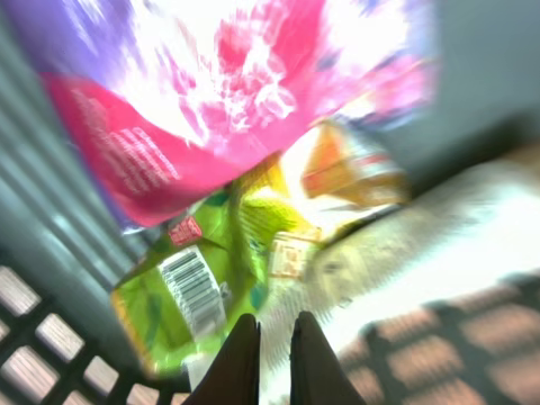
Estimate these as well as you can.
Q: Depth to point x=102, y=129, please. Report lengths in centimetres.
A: 11.5
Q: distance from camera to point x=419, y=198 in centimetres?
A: 17.1
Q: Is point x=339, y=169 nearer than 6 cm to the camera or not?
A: nope
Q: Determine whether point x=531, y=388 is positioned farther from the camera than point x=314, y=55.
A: yep
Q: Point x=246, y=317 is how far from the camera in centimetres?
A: 8.9
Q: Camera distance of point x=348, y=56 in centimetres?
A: 10.9
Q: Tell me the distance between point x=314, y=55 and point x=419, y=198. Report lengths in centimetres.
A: 9.5
